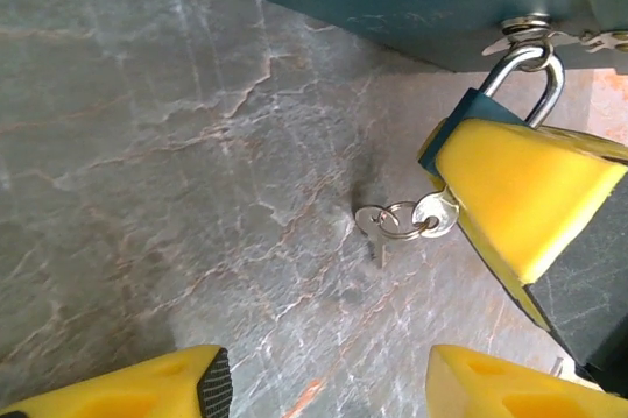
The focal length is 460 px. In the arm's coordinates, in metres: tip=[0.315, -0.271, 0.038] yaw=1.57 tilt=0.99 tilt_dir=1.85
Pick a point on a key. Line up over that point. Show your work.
Key: at (434, 214)
Spot straight below the gripper: (235, 331)
Offset right in the picture ≈ 0.051 m
Offset up in the picture ≈ 0.021 m
Picture right, in the arm's axes = (cos(yaw), sin(yaw)) = (cos(1.57), sin(1.57)) = (0.001, 1.000)
Picture up, in the arm's axes = (-sin(yaw), cos(yaw)) = (-1.000, 0.001)
Move = offset right × picture right + offset up × picture up = 0.051 × (0.001, 1.000) + 0.021 × (-1.000, 0.001) = (-0.021, 0.051) m
New position = tip + move = (0.315, -0.271) + (-0.021, 0.051) = (0.294, -0.220) m
Length of the move = √((-0.021)² + 0.051²) = 0.055 m
Lined up already (within 0.02 m)? 0.055 ≥ 0.02, so no
